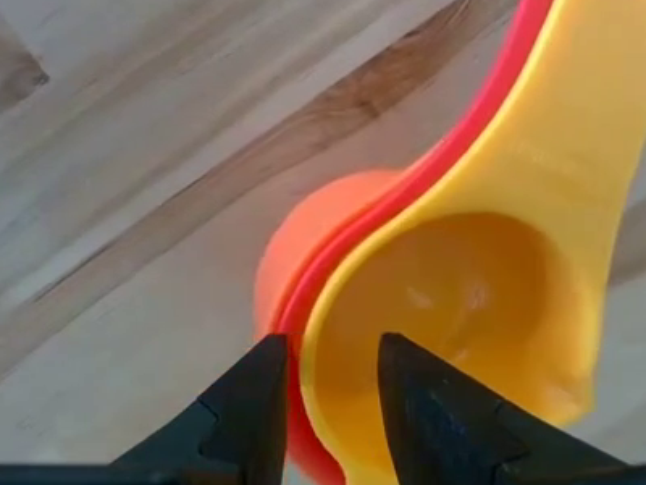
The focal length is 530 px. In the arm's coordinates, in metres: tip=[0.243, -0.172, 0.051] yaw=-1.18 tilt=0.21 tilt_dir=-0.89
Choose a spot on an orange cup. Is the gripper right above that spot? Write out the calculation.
Orange cup: pixel (304, 264)
Going straight down, the gripper lands at: (334, 352)
Error right in the image ≈ -0.005 m
Error up in the image ≈ 0.018 m
Image right, in the arm's axes = (cos(yaw), sin(yaw)) = (cos(-1.18), sin(-1.18)) = (0.381, -0.925)
Image up, in the arm's axes = (-sin(yaw), cos(yaw)) = (0.925, 0.381)
Move = error right × image right + error up × image up = -0.005 × (0.381, -0.925) + 0.018 × (0.925, 0.381) = (0.015, 0.011) m
Goal = tip + move = (0.243, -0.172) + (0.015, 0.011) = (0.258, -0.161) m
Distance to move = √(0.015² + 0.011²) = 0.019 m
Lined up (within 0.02 m)? 0.019 < 0.02, so yes
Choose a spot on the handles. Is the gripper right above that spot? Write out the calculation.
Handles: pixel (595, 94)
Going straight down, the gripper lands at: (334, 352)
Error right in the image ≈ 0.051 m
Error up in the image ≈ 0.054 m
Image right, in the arm's axes = (cos(yaw), sin(yaw)) = (cos(-1.18), sin(-1.18)) = (0.381, -0.925)
Image up, in the arm's axes = (-sin(yaw), cos(yaw)) = (0.925, 0.381)
Move = error right × image right + error up × image up = 0.051 × (0.381, -0.925) + 0.054 × (0.925, 0.381) = (0.069, -0.027) m
Goal = tip + move = (0.243, -0.172) + (0.069, -0.027) = (0.312, -0.199) m
Distance to move = √(0.069² + (-0.027)²) = 0.074 m
Lined up (within 0.02 m)? 0.074 ≥ 0.02, so no
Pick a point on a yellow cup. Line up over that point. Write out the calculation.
Yellow cup: pixel (480, 296)
Going straight down, the gripper lands at: (334, 352)
Error right in the image ≈ 0.043 m
Error up in the image ≈ 0.004 m
Image right, in the arm's axes = (cos(yaw), sin(yaw)) = (cos(-1.18), sin(-1.18)) = (0.381, -0.925)
Image up, in the arm's axes = (-sin(yaw), cos(yaw)) = (0.925, 0.381)
Move = error right × image right + error up × image up = 0.043 × (0.381, -0.925) + 0.004 × (0.925, 0.381) = (0.020, -0.038) m
Goal = tip + move = (0.243, -0.172) + (0.020, -0.038) = (0.263, -0.210) m
Distance to move = √(0.020² + (-0.038)²) = 0.043 m
Lined up already (within 0.02 m)? 0.043 ≥ 0.02, so no
